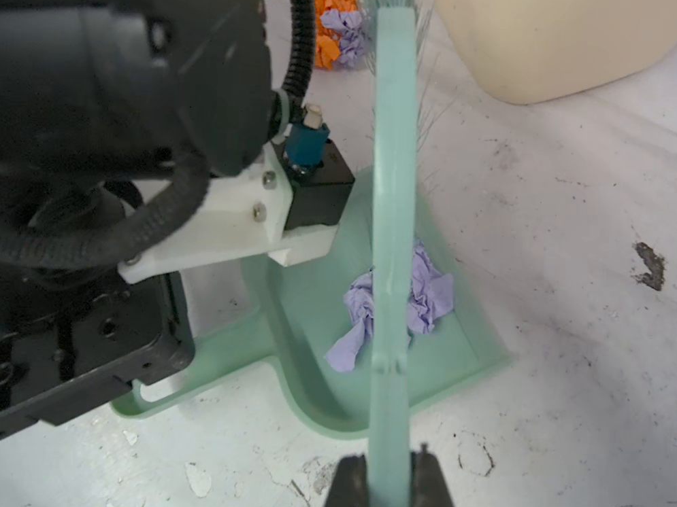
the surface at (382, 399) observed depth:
89 mm
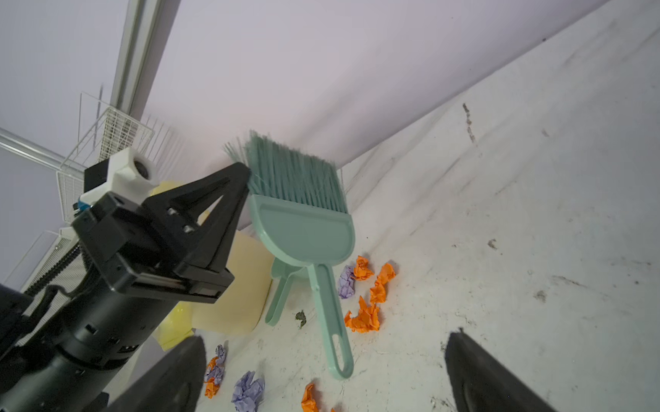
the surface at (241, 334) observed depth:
522 mm
